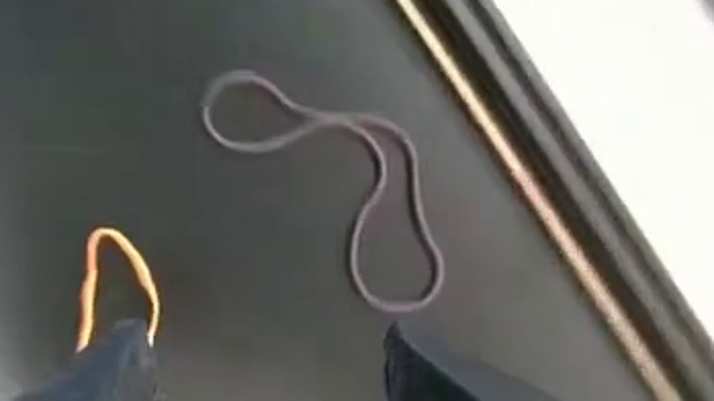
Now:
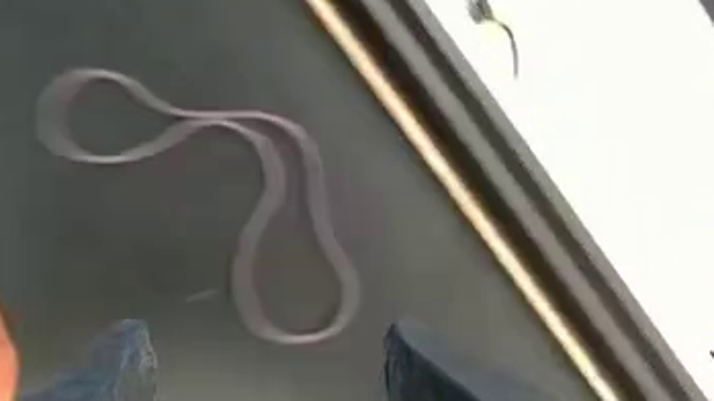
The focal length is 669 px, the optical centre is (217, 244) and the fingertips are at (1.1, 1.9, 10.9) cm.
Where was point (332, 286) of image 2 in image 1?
[428, 262]
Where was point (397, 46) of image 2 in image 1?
[477, 46]
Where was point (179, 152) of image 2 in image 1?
[307, 145]
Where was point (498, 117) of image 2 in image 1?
[561, 117]
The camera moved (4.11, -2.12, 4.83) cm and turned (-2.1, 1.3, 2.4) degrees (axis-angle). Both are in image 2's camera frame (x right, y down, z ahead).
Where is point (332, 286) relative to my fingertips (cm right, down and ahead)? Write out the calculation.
In image 1: (428, 262)
Lens distortion: small
Without the rotation = (428, 262) rotated by (2.1, -1.3, -2.4) degrees = (411, 229)
Disparity in x = 411 - 332 = 79 px
Pixels from centre = 411 - 217 = 194 px
Depth = (focal length · move right - pixels from centre · move ahead) / disparity = (669 · 4.11 - 194 · 4.83) / 79 = (2749.59 - 937.02) / 79 = 1812.57 / 79 = 22.9 cm
Right of the camera = (x - centre x) · depth / focal length = (332 - 217) · 22.9 / 669 = 3.9 cm
Down from the camera = (y - centre y) · depth / focal length = (286 - 244) · 22.9 / 669 = 1.4 cm
Offset = (right, down, depth) - fingertips = (3.9, 1.4, 22.9) - (1.1, 1.9, 10.9) = (2.8, -0.5, 12.0) cm
Between the fingers? no
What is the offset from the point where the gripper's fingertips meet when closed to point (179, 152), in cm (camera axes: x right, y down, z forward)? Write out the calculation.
In image 1: (307, 145)
Lens distortion: small
Without the rotation = (307, 145) rotated by (2.1, -1.3, -2.4) degrees = (287, 117)
Disparity in x = 287 - 179 = 108 px
Pixels from centre = 287 - 217 = 70 px
Depth = (focal length · move right - pixels from centre · move ahead) / disparity = (669 · 4.11 - 70 · 4.83) / 108 = (2749.59 - 338.1) / 108 = 2411.49 / 108 = 22.3 cm
Right of the camera = (x - centre x) · depth / focal length = (179 - 217) · 22.3 / 669 = -1.3 cm
Down from the camera = (y - centre y) · depth / focal length = (152 - 244) · 22.3 / 669 = -3.1 cm
Offset = (right, down, depth) - fingertips = (-1.3, -3.1, 22.3) - (1.1, 1.9, 10.9) = (-2.4, -5.0, 11.4) cm
Between the fingers? no
